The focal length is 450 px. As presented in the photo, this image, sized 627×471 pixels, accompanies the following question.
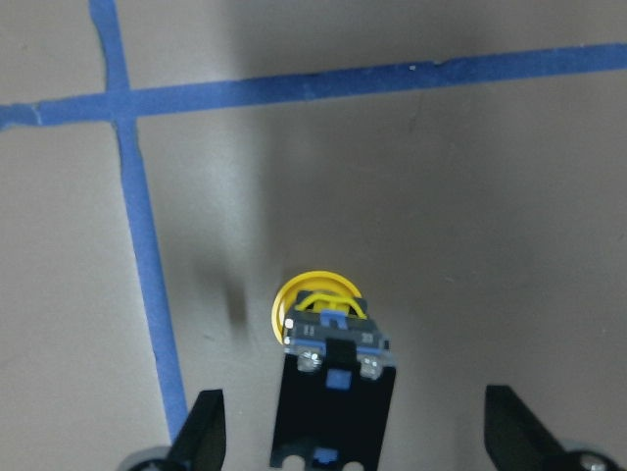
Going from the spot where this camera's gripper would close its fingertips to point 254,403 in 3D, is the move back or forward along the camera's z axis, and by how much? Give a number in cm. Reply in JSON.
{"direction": "forward", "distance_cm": 3.9}

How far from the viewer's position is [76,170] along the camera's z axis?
0.577 ft

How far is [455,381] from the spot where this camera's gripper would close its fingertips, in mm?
64

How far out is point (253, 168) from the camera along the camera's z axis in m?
0.18

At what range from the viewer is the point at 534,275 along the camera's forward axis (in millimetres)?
193

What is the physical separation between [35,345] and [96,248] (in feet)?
0.17

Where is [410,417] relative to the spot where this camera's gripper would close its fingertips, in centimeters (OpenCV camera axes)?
(3.0, 2.3, 4.4)

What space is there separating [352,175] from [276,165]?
0.099ft

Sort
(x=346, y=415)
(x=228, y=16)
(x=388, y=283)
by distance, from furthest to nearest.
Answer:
1. (x=388, y=283)
2. (x=228, y=16)
3. (x=346, y=415)

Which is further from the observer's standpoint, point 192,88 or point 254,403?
point 254,403

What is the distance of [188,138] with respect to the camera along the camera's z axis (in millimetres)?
176

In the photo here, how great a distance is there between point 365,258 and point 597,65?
118 mm

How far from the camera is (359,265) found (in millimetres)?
189

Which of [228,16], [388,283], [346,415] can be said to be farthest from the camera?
[388,283]

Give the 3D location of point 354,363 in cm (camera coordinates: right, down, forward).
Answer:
(1.0, 3.3, 12.0)

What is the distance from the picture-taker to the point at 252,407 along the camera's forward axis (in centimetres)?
19.9

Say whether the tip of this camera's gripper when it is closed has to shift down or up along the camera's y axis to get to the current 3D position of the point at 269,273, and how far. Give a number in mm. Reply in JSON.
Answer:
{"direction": "up", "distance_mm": 43}

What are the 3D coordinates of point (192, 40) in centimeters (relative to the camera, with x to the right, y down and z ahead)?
(-4.6, -7.3, 16.9)

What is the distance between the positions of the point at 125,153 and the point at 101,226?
0.03m

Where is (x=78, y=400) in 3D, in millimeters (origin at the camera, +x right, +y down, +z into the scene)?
(-102, 70, 195)

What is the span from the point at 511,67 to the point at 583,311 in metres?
0.11

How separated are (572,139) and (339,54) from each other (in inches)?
3.92

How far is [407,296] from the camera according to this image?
0.19m

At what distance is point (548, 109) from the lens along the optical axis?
18.0cm

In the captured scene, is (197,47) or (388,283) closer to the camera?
(197,47)

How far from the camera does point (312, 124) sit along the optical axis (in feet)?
0.58
